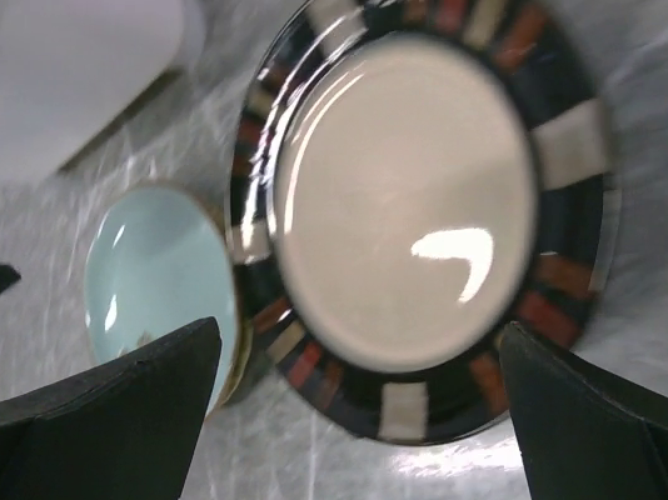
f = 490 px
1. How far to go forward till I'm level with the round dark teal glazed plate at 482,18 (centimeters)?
12.1 cm
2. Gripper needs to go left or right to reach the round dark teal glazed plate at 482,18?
right
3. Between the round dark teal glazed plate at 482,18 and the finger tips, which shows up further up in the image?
the round dark teal glazed plate at 482,18
